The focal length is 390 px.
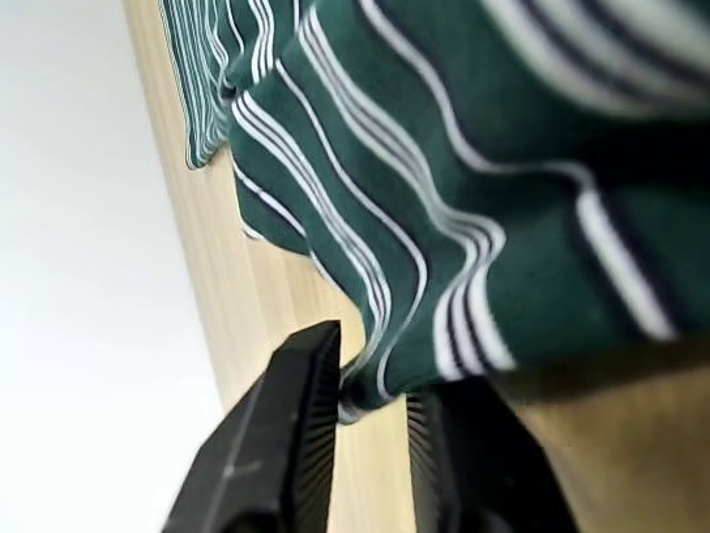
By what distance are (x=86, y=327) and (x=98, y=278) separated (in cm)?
7.3

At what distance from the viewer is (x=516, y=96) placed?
63 mm

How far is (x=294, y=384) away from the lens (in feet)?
0.227

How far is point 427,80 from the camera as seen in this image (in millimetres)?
79

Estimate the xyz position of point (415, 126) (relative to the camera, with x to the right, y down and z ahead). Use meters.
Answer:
(0.013, -0.031, 0.088)

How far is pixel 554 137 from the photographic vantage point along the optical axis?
0.063m

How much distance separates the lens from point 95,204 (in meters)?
0.588

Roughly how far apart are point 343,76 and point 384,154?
2.1 cm

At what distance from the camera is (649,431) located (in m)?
0.073

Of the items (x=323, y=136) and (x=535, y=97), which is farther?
(x=323, y=136)

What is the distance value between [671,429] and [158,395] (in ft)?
2.258

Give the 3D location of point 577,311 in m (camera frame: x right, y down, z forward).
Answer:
(0.036, 0.007, 0.064)

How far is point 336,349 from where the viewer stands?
0.286ft

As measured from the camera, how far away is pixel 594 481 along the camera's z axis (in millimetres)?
83

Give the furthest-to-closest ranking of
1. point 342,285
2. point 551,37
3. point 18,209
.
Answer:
point 18,209 > point 342,285 > point 551,37

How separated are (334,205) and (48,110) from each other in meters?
0.624

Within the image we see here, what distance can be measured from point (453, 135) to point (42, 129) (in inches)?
26.22

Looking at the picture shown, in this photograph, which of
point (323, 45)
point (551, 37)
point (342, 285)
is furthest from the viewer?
point (342, 285)

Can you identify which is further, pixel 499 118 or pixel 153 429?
pixel 153 429

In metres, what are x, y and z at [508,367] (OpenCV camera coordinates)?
(0.027, 0.018, 0.069)

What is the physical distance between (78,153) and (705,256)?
2.284 ft

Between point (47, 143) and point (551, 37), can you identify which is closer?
point (551, 37)

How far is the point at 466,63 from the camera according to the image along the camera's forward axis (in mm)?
69
